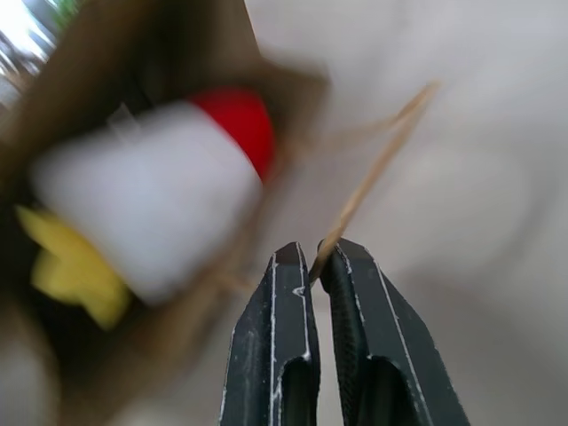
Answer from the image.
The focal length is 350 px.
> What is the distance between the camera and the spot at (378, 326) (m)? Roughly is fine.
roughly 0.06 meters
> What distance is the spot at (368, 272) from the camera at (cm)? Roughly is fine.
roughly 7 centimeters
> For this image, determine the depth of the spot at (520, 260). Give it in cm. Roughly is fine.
roughly 10 centimeters
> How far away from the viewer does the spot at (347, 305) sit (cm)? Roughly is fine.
roughly 7 centimeters
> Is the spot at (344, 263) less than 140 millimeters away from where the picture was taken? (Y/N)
Y
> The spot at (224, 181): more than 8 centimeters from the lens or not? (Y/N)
Y
